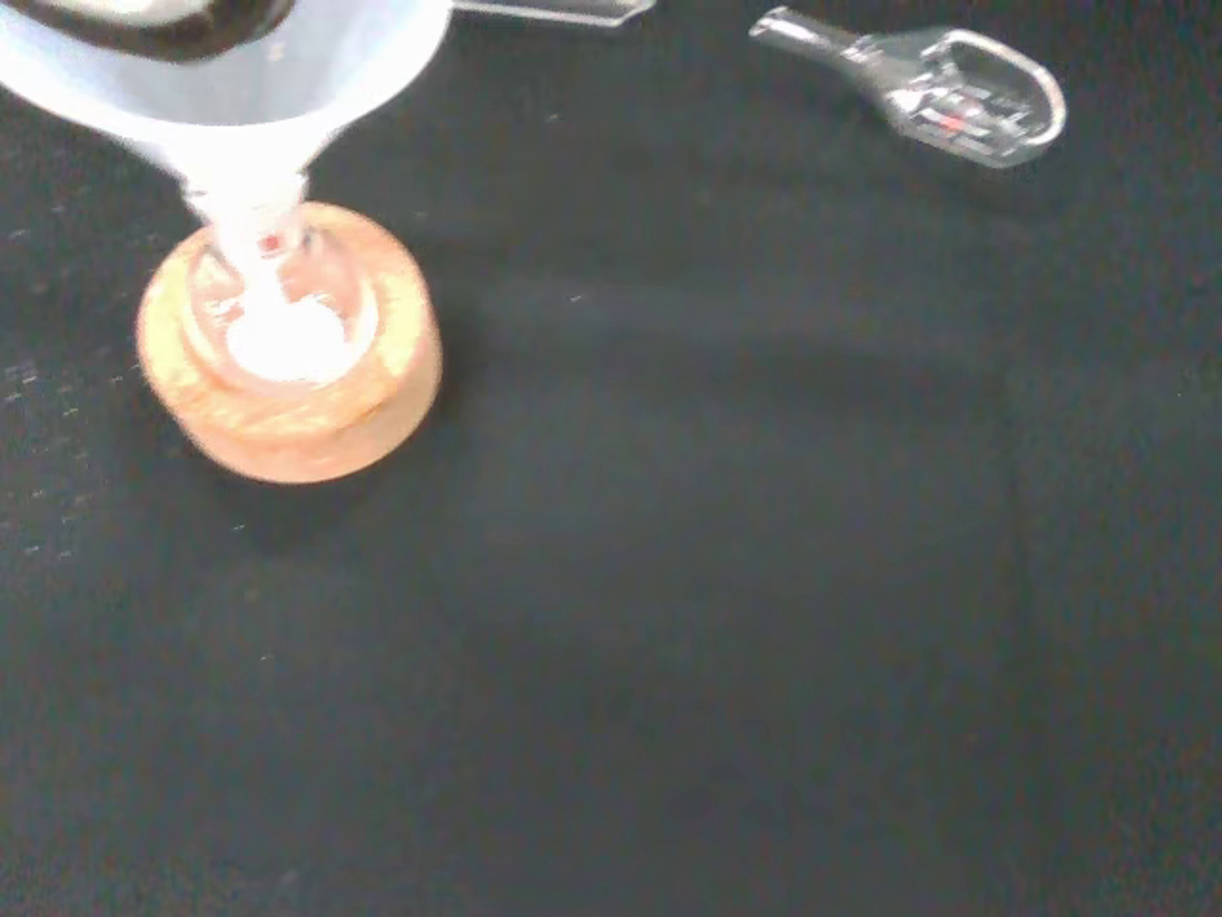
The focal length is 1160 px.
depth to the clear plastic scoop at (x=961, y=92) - 15.7 inches
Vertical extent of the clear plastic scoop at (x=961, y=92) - 0.8 inches
